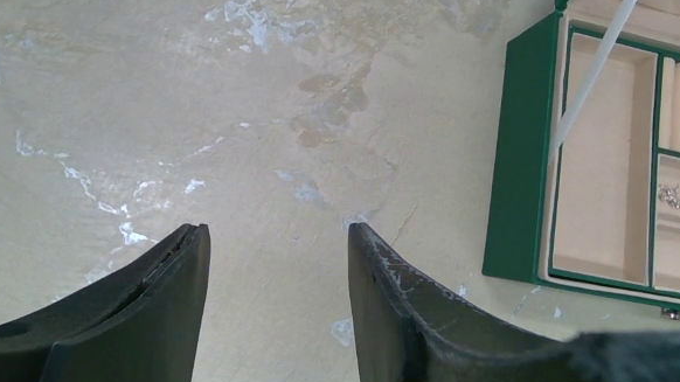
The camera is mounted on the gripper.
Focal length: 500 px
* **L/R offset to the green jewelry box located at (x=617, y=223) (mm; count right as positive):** 205
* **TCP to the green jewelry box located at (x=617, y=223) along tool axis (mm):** 95
